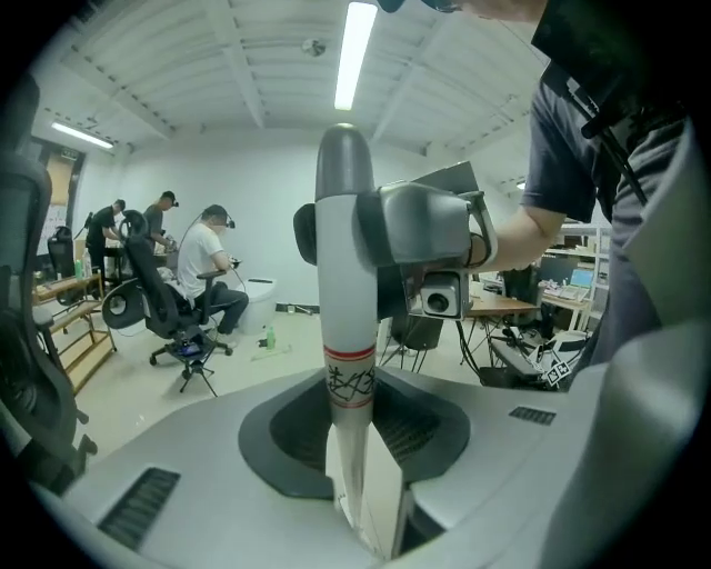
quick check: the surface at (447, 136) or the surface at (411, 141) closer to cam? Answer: The surface at (447, 136)
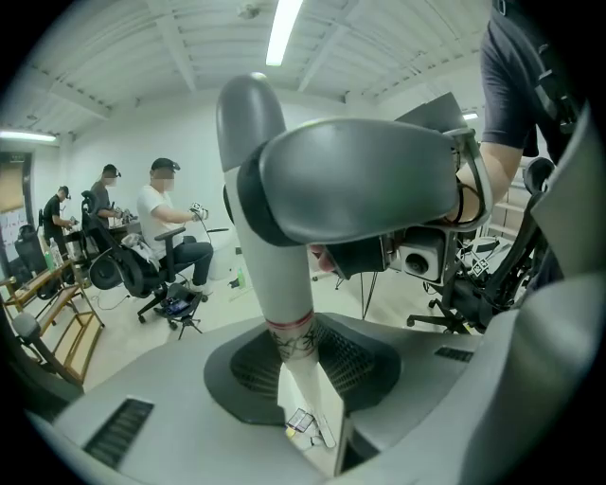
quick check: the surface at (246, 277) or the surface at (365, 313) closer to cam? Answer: The surface at (365, 313)
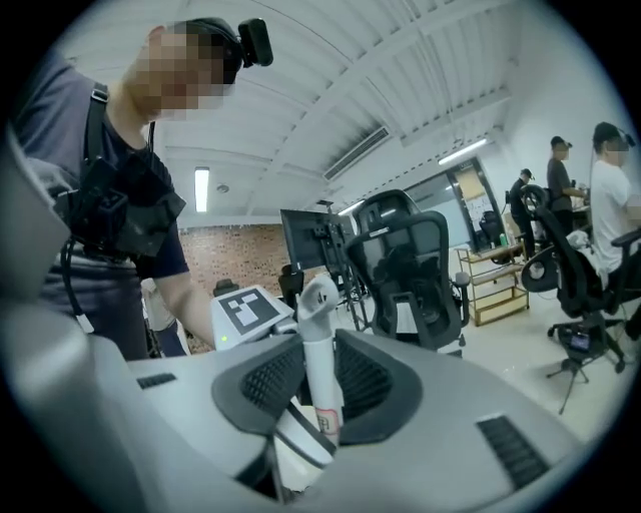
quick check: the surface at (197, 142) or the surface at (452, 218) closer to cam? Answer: The surface at (197, 142)
